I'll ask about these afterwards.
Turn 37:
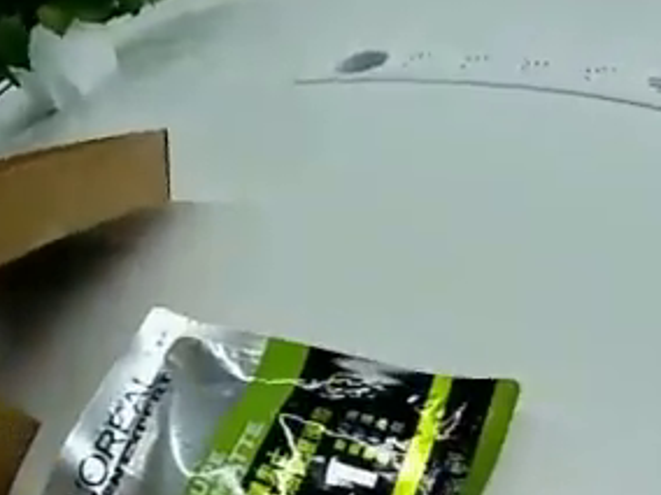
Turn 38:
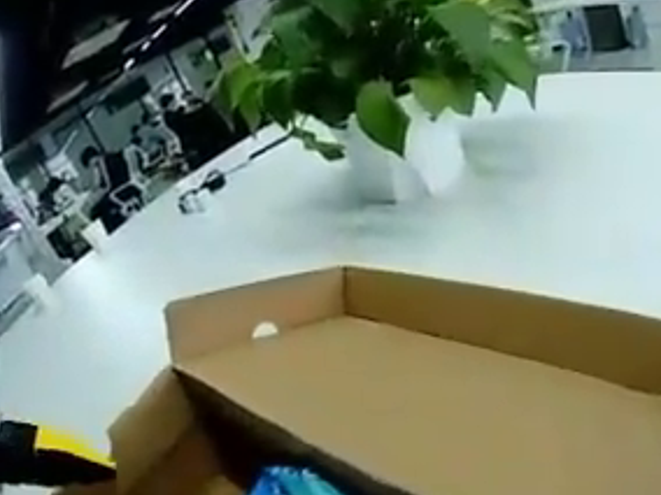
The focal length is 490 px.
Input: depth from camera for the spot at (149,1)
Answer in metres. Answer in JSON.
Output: {"result_m": 5.378}
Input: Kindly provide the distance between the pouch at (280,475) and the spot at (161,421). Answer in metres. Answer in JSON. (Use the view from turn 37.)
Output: {"result_m": 0.058}
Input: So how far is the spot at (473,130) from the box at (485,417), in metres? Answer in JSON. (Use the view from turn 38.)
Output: {"result_m": 0.618}
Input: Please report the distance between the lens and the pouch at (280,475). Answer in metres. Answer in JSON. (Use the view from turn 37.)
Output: {"result_m": 0.143}
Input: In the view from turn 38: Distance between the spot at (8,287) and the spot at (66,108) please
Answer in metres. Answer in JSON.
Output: {"result_m": 4.843}
